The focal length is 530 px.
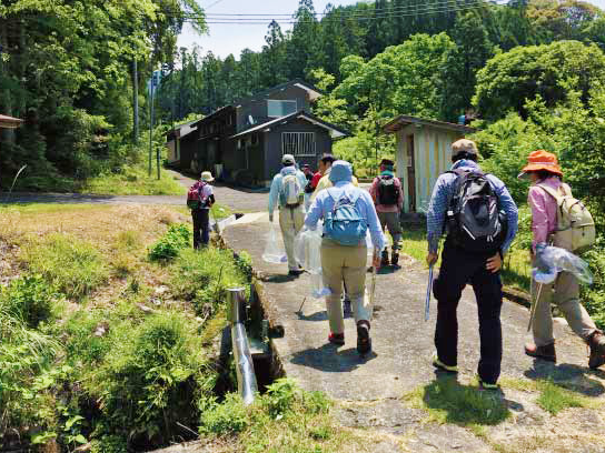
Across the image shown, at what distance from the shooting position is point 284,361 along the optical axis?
4.99m

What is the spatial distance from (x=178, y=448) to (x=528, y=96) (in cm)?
2884

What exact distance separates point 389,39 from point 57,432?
6896 cm

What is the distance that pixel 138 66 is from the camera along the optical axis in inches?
1245

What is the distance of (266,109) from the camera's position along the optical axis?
117ft

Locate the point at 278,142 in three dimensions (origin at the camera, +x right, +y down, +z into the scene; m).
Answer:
(-1.37, -4.82, 30.61)

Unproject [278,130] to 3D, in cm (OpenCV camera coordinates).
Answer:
(-137, -554, 3069)

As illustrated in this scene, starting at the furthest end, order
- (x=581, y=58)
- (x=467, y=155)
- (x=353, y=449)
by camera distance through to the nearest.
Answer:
(x=581, y=58) > (x=467, y=155) > (x=353, y=449)

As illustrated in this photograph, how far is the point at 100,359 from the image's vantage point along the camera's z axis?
6159mm

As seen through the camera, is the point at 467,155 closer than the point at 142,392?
Yes

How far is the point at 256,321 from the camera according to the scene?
6422mm

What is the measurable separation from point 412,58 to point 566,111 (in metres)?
43.2

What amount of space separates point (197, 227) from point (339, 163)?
5778mm

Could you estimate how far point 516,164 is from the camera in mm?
9072

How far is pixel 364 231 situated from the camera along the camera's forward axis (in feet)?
16.3

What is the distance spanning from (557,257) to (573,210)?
46 centimetres

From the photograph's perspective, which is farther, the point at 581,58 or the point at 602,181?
the point at 581,58

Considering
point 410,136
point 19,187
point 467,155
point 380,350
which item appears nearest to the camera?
point 467,155

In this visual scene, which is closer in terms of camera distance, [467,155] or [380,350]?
[467,155]

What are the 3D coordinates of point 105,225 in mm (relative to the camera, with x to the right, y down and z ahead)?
(-4201, -12, 11398)

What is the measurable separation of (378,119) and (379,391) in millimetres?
37593

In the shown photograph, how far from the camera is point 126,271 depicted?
948 centimetres

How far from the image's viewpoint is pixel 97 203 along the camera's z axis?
60.4 ft
